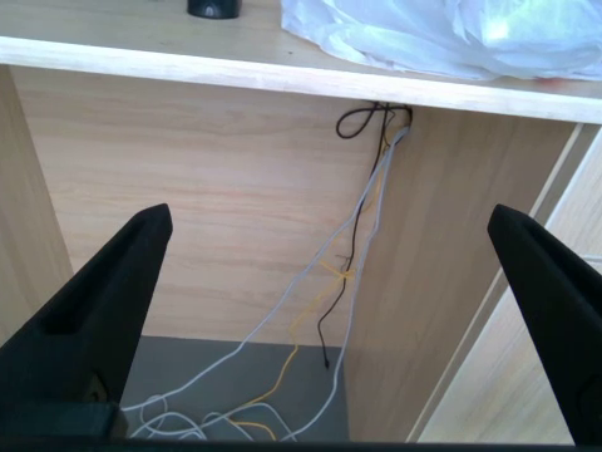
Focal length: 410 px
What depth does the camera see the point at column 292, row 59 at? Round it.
30 centimetres

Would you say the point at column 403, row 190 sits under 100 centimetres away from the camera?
Yes

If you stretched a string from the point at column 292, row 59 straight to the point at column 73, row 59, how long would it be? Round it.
15 centimetres

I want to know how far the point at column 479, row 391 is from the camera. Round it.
53 centimetres

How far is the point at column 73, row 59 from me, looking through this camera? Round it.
29 centimetres

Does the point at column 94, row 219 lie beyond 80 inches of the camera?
No

